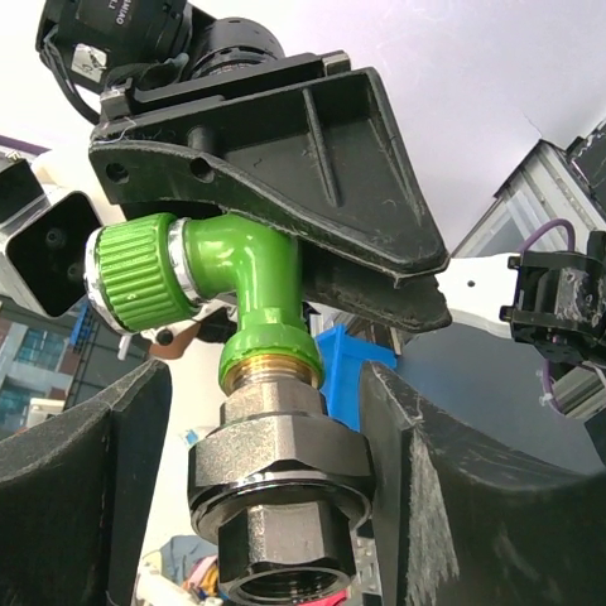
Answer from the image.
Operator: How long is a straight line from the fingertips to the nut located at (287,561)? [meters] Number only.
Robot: 0.060
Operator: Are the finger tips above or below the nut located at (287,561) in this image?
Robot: above
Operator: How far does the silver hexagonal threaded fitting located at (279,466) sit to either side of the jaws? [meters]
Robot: 0.005 to the right
